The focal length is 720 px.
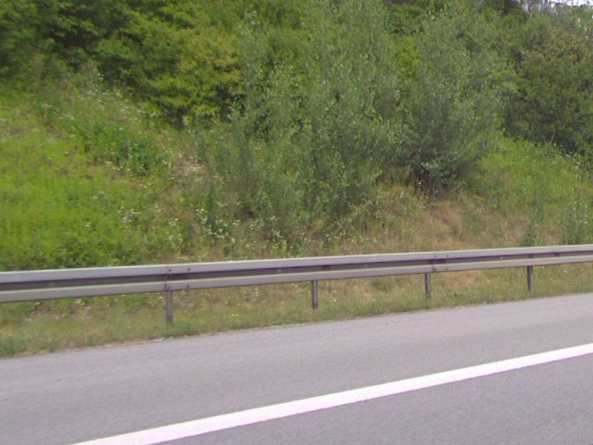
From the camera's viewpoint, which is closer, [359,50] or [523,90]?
[359,50]

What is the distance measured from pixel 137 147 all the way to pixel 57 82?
8.25 ft

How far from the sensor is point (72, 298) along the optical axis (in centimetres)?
980

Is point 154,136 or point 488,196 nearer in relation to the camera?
point 154,136

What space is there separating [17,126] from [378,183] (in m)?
7.34

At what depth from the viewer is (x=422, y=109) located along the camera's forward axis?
1783cm

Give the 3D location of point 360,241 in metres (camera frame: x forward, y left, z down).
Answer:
(15.14, -1.37, 0.38)

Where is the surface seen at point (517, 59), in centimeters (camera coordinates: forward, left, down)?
(2518, -802, -575)

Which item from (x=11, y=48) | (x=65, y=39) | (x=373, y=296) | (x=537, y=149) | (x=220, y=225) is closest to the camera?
(x=373, y=296)

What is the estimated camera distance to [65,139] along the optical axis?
15.5 meters

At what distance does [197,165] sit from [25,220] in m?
3.92

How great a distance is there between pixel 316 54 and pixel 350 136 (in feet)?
6.33

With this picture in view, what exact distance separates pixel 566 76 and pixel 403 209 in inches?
363

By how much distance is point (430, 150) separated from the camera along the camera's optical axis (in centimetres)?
1791

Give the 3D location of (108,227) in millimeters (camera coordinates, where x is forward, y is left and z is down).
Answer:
(13190, 3112, 71)

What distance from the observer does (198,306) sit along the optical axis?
11.9 metres

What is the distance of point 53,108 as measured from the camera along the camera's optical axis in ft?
54.1

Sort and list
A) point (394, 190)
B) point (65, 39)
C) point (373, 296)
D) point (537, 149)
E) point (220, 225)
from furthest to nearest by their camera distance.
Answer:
point (537, 149), point (65, 39), point (394, 190), point (220, 225), point (373, 296)

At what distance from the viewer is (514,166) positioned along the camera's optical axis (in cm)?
2063

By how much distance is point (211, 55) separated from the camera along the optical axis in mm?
17917

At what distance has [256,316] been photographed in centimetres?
952

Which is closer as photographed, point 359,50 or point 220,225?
point 220,225

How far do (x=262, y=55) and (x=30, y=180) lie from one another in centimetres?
630
